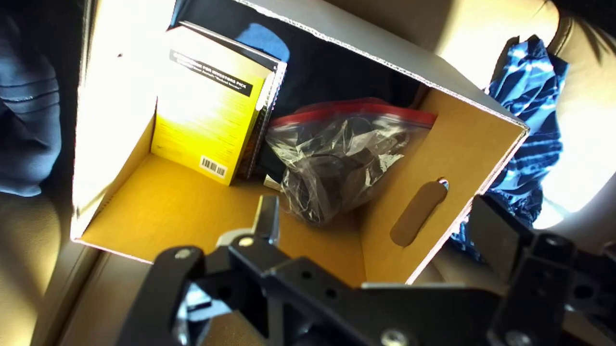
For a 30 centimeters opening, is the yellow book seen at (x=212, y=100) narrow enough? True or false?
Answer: true
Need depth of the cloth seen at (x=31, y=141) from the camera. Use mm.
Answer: 350 millimeters from the camera.
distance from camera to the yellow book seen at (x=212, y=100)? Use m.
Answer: About 0.500 meters.
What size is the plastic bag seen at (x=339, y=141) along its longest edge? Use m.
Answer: That's around 0.251 meters.
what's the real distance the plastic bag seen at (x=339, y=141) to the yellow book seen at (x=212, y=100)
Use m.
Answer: I'd say 0.195 meters.
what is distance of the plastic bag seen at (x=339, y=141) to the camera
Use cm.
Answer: The plastic bag seen at (x=339, y=141) sits about 54.4 centimeters away.
